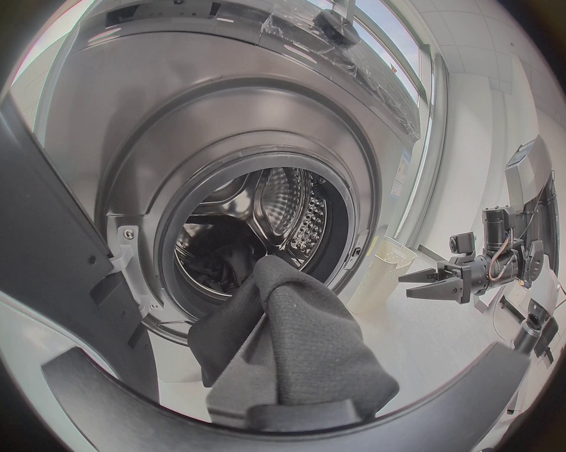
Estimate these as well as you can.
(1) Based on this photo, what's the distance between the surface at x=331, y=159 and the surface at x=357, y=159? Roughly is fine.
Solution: 5 cm
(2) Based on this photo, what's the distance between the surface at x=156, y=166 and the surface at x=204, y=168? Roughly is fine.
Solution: 4 cm
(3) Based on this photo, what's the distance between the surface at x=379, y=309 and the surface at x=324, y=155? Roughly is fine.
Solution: 94 cm
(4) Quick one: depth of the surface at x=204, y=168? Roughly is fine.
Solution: 12 cm
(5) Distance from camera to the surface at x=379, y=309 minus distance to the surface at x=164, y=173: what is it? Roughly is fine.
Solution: 61 cm
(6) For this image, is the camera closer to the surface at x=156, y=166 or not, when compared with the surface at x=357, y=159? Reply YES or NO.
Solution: YES
